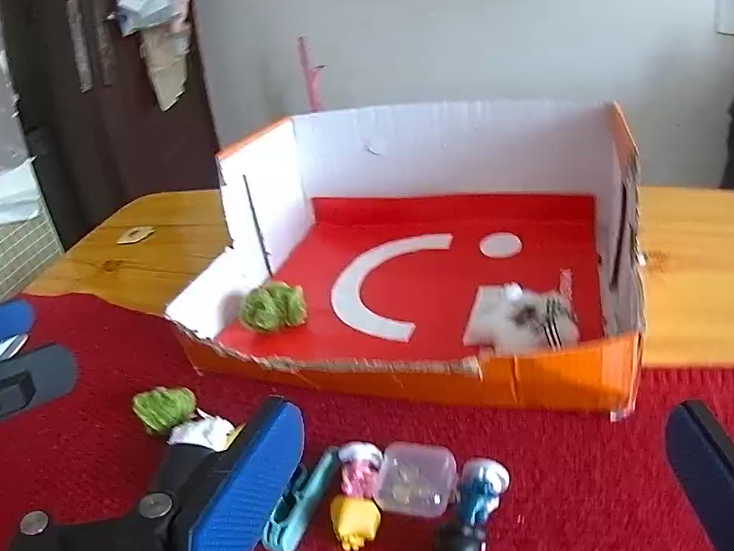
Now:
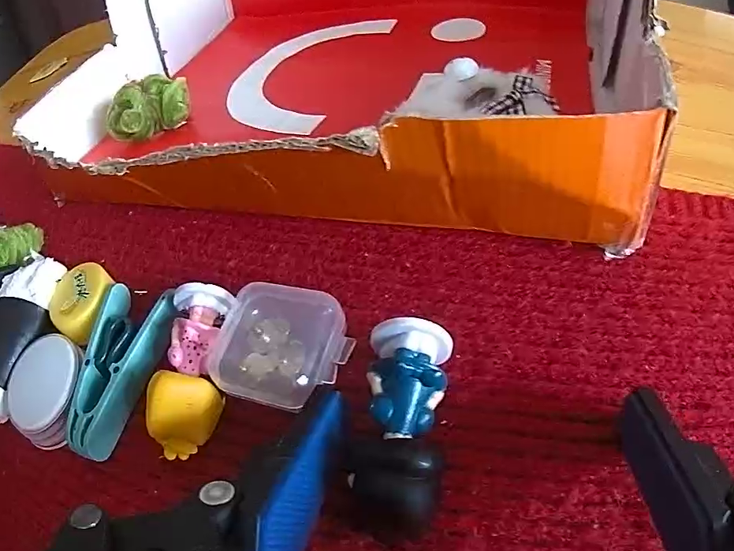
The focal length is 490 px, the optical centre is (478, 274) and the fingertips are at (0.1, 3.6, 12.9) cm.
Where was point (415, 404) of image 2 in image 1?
[478, 506]
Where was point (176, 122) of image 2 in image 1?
[297, 321]
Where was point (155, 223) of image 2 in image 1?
[299, 399]
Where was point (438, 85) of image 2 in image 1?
[496, 306]
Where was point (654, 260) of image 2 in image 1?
[642, 418]
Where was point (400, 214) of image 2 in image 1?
[481, 400]
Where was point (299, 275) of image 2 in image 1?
[418, 438]
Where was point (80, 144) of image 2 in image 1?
[213, 327]
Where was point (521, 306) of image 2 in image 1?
[559, 452]
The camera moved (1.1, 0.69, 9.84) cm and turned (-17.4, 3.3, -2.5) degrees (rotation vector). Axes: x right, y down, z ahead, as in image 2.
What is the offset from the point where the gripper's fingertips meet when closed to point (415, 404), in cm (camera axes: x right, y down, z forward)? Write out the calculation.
Same point in image 1: (478, 506)
Lens distortion: too large to triangulate
Depth: about 10.9 cm
Right of the camera = (x - centre x) * depth / focal length = (415 - 478) * 10.9 / 490 = -1.4 cm
Down from the camera = (y - centre y) * depth / focal length = (404 - 274) * 10.9 / 490 = 2.9 cm
Offset = (right, down, depth) - fingertips = (-1.4, 2.9, 10.9) - (0.1, 3.6, 12.9) = (-1.5, -0.7, -2.0) cm
Is that point where the fingertips would close? maybe
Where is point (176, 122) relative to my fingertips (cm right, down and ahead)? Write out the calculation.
Same point in image 1: (297, 321)
Lens distortion: too large to triangulate
Depth: about 19.8 cm
Right of the camera: about -14.8 cm
Down from the camera: about -7.4 cm
Offset = (right, down, depth) - fingertips = (-14.8, -7.4, 19.8) - (0.1, 3.6, 12.9) = (-14.9, -11.0, 6.9) cm
Is that point where the fingertips would close? no
